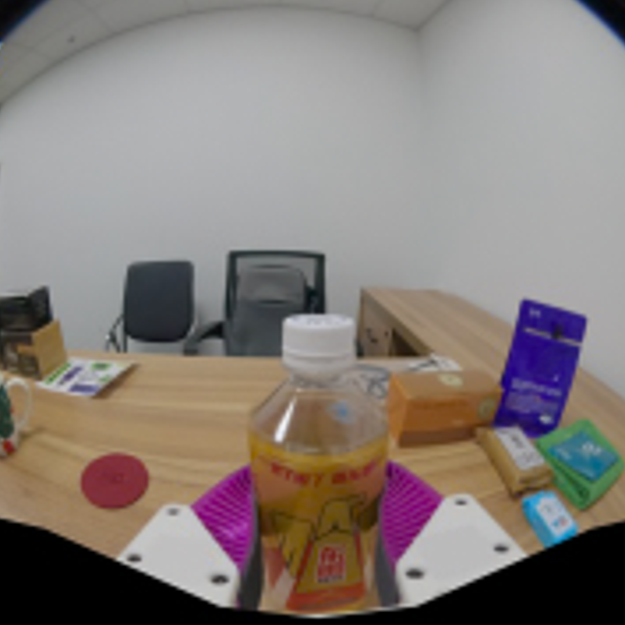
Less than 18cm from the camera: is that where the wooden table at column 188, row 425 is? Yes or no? no
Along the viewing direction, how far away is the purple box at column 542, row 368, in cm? 35.2cm
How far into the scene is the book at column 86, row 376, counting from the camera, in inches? 17.7in
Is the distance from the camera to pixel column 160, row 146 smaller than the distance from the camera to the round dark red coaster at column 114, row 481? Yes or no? no
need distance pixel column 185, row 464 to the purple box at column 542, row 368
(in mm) 493mm
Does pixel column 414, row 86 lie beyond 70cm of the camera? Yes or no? yes
